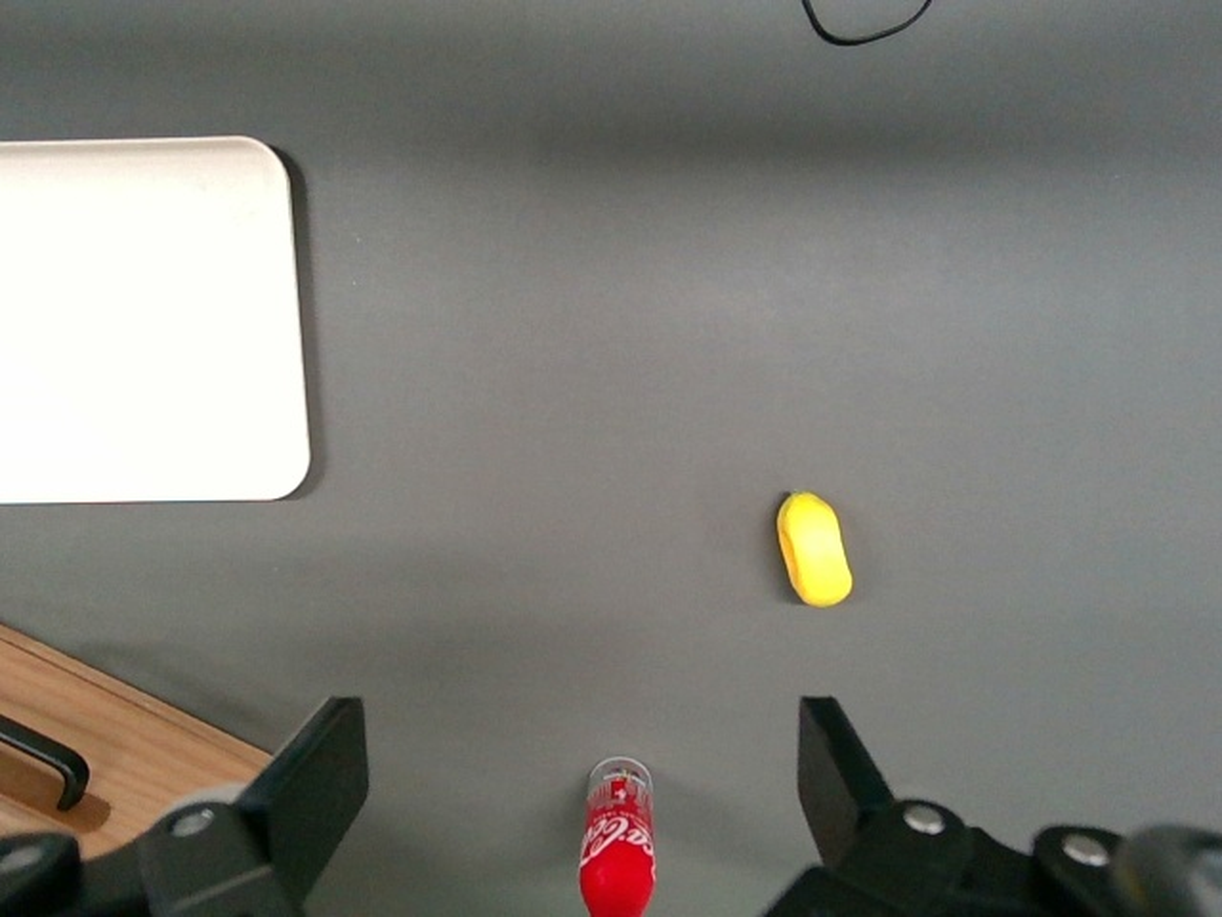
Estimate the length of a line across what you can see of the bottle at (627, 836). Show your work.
Physical size ≈ 5.0 cm
Endpoints: (583, 836), (653, 836)
Size in pixels = 653 - 583 = 70 px
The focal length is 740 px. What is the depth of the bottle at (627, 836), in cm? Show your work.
Distance from the camera = focal length * physical size / size in pixels = 740 * 5.0 / 70 = 52.9 cm
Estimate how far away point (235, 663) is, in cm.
59.1
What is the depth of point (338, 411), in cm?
56.4
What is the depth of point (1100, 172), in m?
0.54
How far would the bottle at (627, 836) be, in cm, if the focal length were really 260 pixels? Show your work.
Distance from the camera = focal length * physical size / size in pixels = 260 * 5.0 / 70 = 18.6 cm
